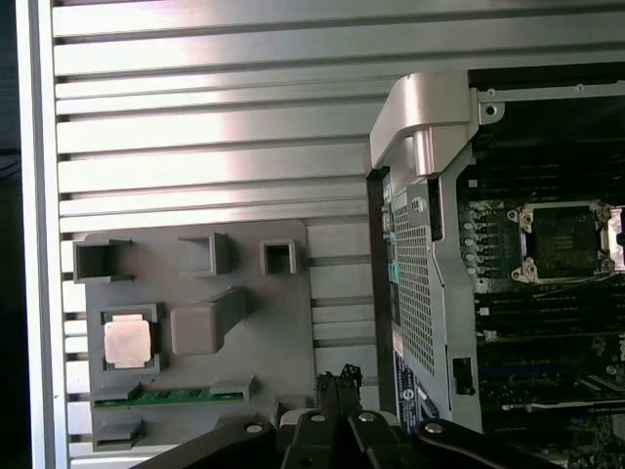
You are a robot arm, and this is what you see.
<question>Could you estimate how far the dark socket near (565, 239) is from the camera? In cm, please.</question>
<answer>About 35.7 cm from the camera.</answer>
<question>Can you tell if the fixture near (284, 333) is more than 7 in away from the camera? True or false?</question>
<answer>True.</answer>
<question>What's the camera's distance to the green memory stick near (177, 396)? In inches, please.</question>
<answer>Roughly 14.1 in from the viewpoint.</answer>
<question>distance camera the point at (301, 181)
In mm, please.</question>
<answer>Estimated at 383 mm.</answer>
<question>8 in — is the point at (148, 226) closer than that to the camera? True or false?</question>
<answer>False.</answer>
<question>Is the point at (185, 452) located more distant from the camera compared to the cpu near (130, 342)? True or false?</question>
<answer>False.</answer>
